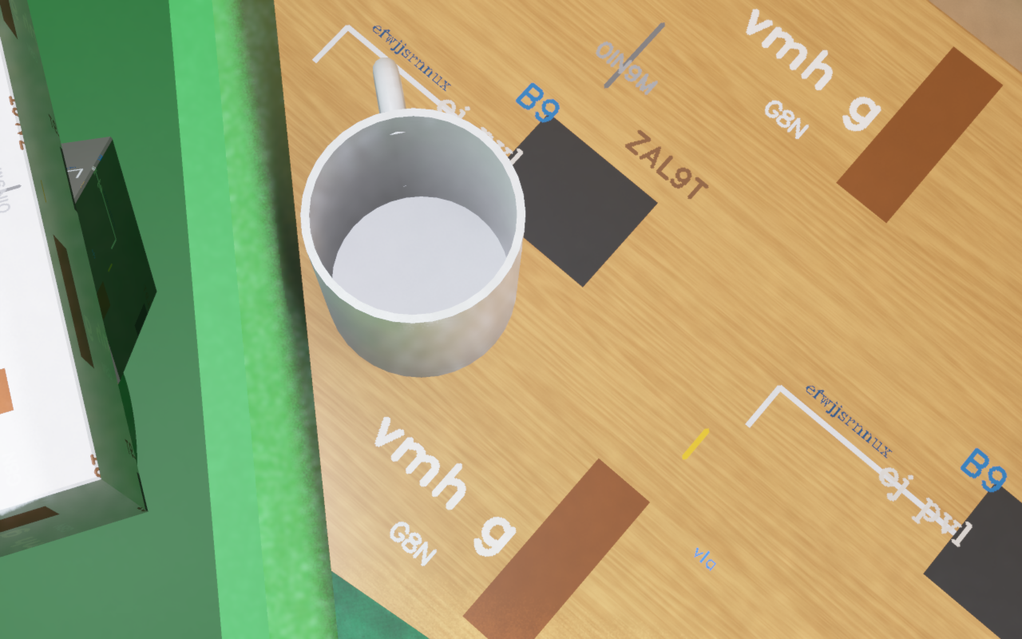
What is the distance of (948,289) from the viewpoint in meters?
0.650

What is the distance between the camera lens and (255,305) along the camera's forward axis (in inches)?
17.83

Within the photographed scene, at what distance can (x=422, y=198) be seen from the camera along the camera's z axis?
64.9 cm

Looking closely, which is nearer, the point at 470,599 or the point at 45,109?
the point at 45,109

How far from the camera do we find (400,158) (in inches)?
23.63

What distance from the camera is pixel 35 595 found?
1.986 feet

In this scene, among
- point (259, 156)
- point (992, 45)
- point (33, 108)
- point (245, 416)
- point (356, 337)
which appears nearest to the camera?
point (245, 416)

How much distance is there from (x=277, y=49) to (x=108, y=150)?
12.6 cm

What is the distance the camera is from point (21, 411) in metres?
0.427

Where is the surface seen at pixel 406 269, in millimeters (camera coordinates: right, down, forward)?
(-44, -21, 641)

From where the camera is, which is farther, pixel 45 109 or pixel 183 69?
pixel 45 109

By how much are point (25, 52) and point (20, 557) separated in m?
0.218

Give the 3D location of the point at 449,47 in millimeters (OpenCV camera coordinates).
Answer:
(-27, -120, 670)

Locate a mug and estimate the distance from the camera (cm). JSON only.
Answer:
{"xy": [414, 236], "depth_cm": 64.5}

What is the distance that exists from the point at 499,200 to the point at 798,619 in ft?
0.685

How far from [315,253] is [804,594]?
0.245m

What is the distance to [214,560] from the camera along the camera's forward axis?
61.0 centimetres

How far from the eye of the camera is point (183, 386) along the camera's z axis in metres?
0.627
